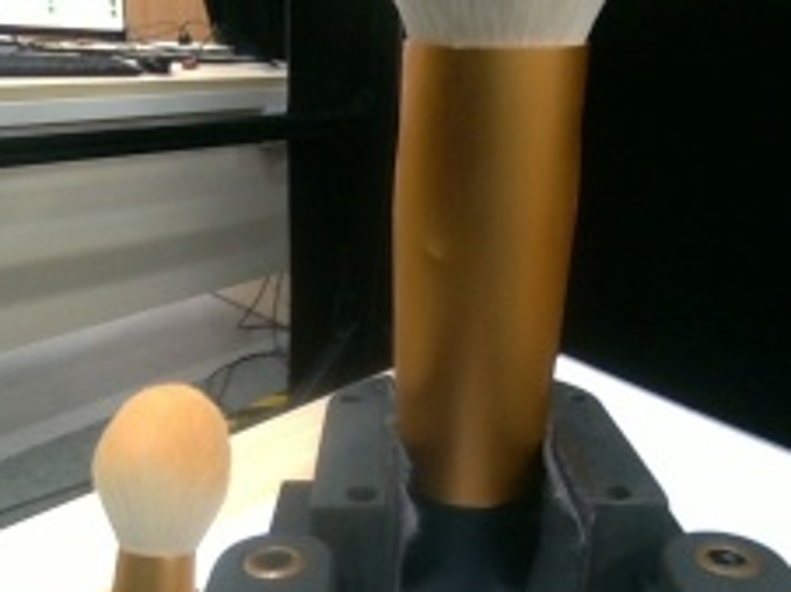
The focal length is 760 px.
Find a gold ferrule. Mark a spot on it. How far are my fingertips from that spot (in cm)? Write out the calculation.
Where the fingertips would meet: pixel (450, 442), depth ≈ 11.4 cm
Gold ferrule: pixel (491, 99), depth ≈ 7.3 cm
Forward = object depth - fingertip depth = 7.3 - 11.4 = -4.1 cm
Right of the fingertips ≈ 0.1 cm
Down from the fingertips ≈ -3.5 cm
Straight-line distance = sqrt(forward^2 + right^2 + down^2) = sqrt((-4.1)^2 + 0.1^2 + (-3.5)^2) = 5.4 cm
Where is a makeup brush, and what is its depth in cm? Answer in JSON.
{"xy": [159, 460], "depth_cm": 22.1}
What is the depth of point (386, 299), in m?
1.585
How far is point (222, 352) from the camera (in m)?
2.083
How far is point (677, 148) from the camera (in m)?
0.976
